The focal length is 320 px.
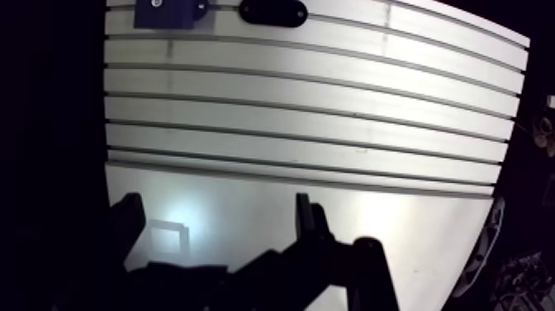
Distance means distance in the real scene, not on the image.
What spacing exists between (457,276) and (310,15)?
0.67m

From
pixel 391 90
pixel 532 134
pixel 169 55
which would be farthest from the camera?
pixel 532 134

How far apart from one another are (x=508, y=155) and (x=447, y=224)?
1533mm

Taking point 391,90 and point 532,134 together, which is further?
point 532,134

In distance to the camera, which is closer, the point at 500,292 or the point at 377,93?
the point at 377,93

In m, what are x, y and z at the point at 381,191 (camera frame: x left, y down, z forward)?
(-0.196, 0.050, 0.558)

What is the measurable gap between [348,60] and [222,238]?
1.287 ft

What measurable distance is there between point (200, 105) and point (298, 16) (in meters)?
0.21

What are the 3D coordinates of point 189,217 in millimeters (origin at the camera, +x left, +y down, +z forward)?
(158, 99, 571)

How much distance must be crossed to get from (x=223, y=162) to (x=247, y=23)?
0.774 feet

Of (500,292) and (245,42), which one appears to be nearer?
(245,42)

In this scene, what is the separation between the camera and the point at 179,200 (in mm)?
557

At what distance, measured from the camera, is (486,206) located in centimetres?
57.0

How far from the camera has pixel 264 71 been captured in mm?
490

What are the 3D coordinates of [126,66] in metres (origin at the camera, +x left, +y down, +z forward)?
(0.251, -0.166, 0.480)

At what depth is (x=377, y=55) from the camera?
474 millimetres

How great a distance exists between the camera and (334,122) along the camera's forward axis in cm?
51.8

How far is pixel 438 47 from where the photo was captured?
46.5 cm

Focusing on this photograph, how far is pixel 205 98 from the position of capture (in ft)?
1.66

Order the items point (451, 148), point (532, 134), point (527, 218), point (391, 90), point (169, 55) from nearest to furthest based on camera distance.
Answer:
1. point (169, 55)
2. point (391, 90)
3. point (451, 148)
4. point (532, 134)
5. point (527, 218)

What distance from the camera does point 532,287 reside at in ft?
5.54

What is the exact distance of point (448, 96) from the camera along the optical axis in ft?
1.63

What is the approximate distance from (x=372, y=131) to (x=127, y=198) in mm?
450
